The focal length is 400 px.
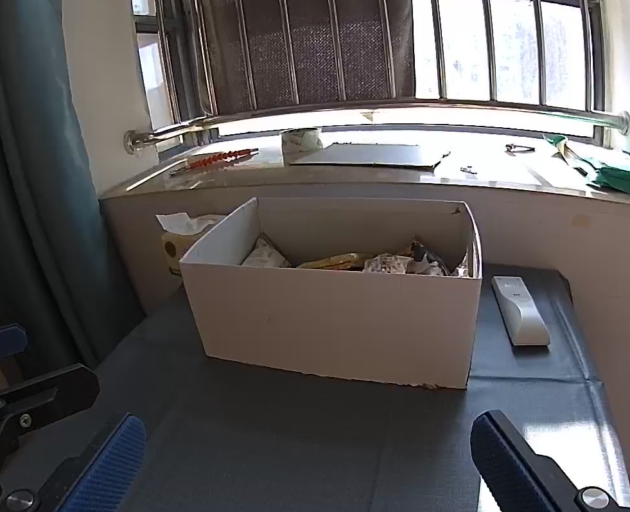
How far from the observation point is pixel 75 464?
2.73 inches

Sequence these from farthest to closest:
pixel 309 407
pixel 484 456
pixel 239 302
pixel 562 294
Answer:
1. pixel 562 294
2. pixel 239 302
3. pixel 309 407
4. pixel 484 456

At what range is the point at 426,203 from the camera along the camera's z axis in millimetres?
482

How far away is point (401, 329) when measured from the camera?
0.334 metres

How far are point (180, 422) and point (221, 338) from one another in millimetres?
103

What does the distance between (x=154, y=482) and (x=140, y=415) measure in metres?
0.088

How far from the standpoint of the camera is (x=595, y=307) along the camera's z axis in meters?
0.532

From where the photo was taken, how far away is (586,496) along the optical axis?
5.8 centimetres

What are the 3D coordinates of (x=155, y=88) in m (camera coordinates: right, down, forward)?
(-0.452, -0.496, 1.011)

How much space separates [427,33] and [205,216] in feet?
2.298

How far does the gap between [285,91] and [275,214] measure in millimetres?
605

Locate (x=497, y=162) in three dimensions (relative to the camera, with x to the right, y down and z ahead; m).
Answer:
(0.339, -0.182, 0.672)

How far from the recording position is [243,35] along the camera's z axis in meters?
0.964

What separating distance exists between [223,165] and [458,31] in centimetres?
64.9

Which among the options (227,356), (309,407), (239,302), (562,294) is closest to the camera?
(309,407)

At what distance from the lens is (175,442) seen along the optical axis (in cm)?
31.5

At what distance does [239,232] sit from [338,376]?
0.239 m

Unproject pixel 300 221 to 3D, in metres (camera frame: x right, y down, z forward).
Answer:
(-0.019, -0.047, 0.543)

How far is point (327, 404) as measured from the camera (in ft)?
1.137

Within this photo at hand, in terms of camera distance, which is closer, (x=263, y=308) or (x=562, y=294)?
(x=263, y=308)

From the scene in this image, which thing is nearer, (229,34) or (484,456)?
(484,456)

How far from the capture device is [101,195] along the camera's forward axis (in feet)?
2.609

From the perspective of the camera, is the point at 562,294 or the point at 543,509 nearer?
the point at 543,509
